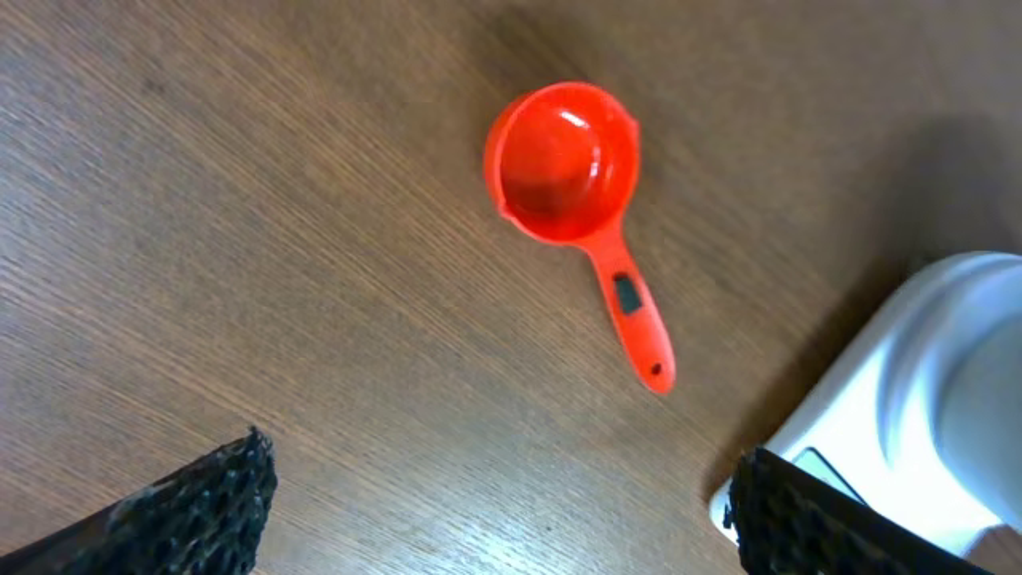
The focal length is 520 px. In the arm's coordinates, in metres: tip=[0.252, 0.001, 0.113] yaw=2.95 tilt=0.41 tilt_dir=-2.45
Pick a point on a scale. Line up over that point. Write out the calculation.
Scale: at (903, 428)
Going straight down, the gripper lands at: (428, 327)
Error right in the image: about 0.225 m
Error up in the image: about -0.053 m
Image right, in the arm's axes = (cos(yaw), sin(yaw)) = (cos(2.95), sin(2.95)) = (-0.982, 0.190)
Image up, in the arm's axes = (-sin(yaw), cos(yaw)) = (-0.190, -0.982)
Move = error right * image right + error up * image up = 0.225 * (-0.982, 0.190) + (-0.053) * (-0.190, -0.982) = (-0.211, 0.095) m
New position = tip + move = (0.252, 0.001) + (-0.211, 0.095) = (0.041, 0.096) m
Length of the move = sqrt((-0.211)^2 + 0.095^2) = 0.231 m
Lined up before the move (within 0.02 m)? 0.231 >= 0.02, so no
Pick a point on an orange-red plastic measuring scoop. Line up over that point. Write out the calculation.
Orange-red plastic measuring scoop: at (562, 142)
Going straight down, the gripper lands at: (428, 327)
Error right in the image: about 0.053 m
Error up in the image: about 0.077 m
Image right, in the arm's axes = (cos(yaw), sin(yaw)) = (cos(2.95), sin(2.95)) = (-0.982, 0.190)
Image up, in the arm's axes = (-sin(yaw), cos(yaw)) = (-0.190, -0.982)
Move = error right * image right + error up * image up = 0.053 * (-0.982, 0.190) + 0.077 * (-0.190, -0.982) = (-0.067, -0.066) m
New position = tip + move = (0.252, 0.001) + (-0.067, -0.066) = (0.185, -0.065) m
Length of the move = sqrt((-0.067)^2 + (-0.066)^2) = 0.094 m
Lined up before the move (within 0.02 m)? 0.094 >= 0.02, so no
